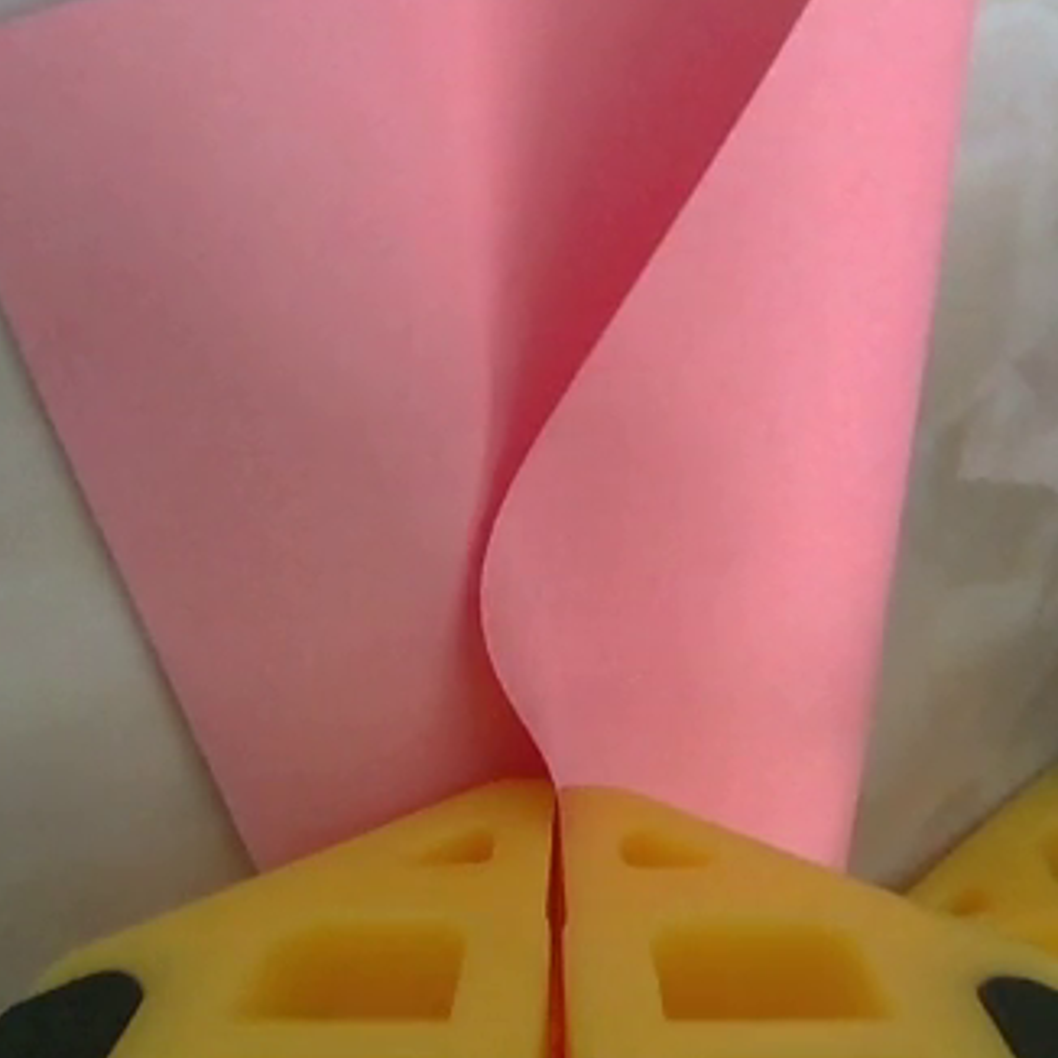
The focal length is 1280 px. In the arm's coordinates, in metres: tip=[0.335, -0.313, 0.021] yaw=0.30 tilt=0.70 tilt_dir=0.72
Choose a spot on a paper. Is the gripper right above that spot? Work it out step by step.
Paper: at (459, 251)
Going straight down, the gripper lands at: (536, 826)
Error right in the picture ≈ -0.009 m
Error up in the picture ≈ 0.043 m
Picture right, in the arm's axes = (cos(yaw), sin(yaw)) = (cos(0.30), sin(0.30)) = (0.955, 0.296)
Picture up, in the arm's axes = (-sin(yaw), cos(yaw)) = (-0.296, 0.955)
Move = error right · picture right + error up · picture up = -0.009 · (0.955, 0.296) + 0.043 · (-0.296, 0.955) = (-0.021, 0.038) m
Goal = tip + move = (0.335, -0.313) + (-0.021, 0.038) = (0.314, -0.275) m
Distance to move = √((-0.021)² + 0.038²) = 0.043 m
Lined up (within 0.02 m)? 0.043 ≥ 0.02, so no
